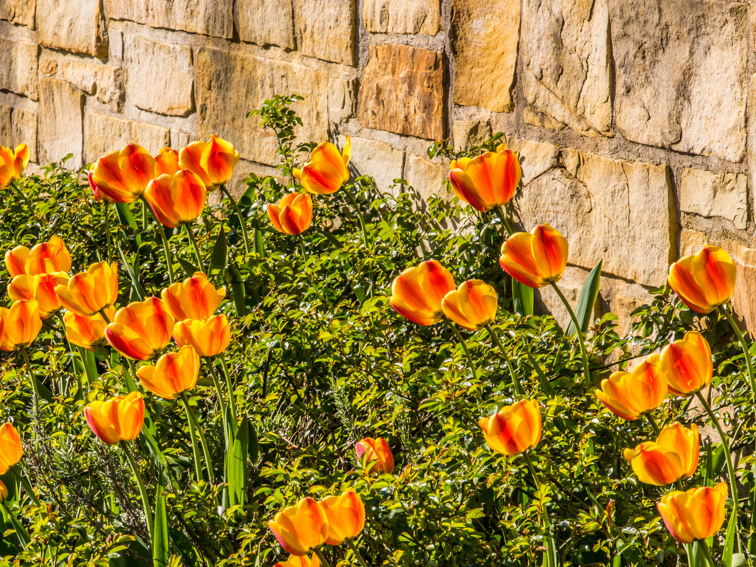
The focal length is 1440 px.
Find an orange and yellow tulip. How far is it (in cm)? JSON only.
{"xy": [486, 179], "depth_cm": 148.5}
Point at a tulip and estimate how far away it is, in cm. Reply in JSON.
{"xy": [667, 455], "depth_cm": 117.7}
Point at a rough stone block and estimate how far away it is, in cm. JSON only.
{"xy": [403, 91], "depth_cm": 181.7}
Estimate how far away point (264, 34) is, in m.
1.970
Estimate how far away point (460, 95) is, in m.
1.752
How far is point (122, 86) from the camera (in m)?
2.213
